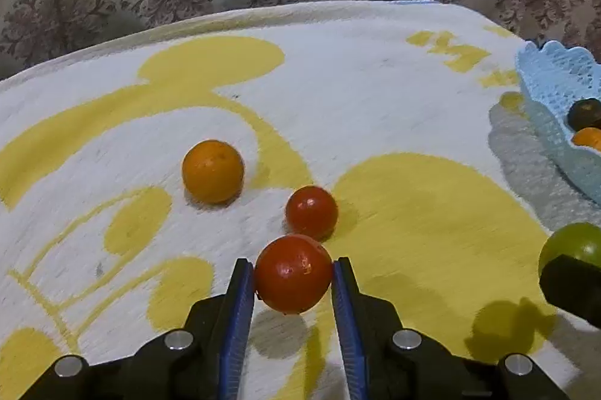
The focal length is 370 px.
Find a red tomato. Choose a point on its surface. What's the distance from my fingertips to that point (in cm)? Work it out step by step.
Where the fingertips would meet: pixel (291, 271), depth ≈ 13.1 cm
Red tomato: pixel (294, 267), depth ≈ 11.6 cm
Ahead = object depth - fingertip depth = 11.6 - 13.1 = -1.5 cm
Right of the fingertips ≈ 0.1 cm
Down from the fingertips ≈ -0.5 cm
Distance = √(ahead² + right² + down²) = √((-1.5)² + 0.1² + (-0.5)²) = 1.6 cm
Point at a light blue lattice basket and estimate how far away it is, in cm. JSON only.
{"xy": [556, 75], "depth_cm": 27.2}
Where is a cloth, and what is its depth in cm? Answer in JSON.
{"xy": [40, 229], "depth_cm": 21.0}
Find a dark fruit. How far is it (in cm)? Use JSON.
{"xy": [589, 112], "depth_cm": 24.1}
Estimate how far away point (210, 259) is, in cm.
20.1
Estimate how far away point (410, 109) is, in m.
0.287
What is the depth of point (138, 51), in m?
0.390
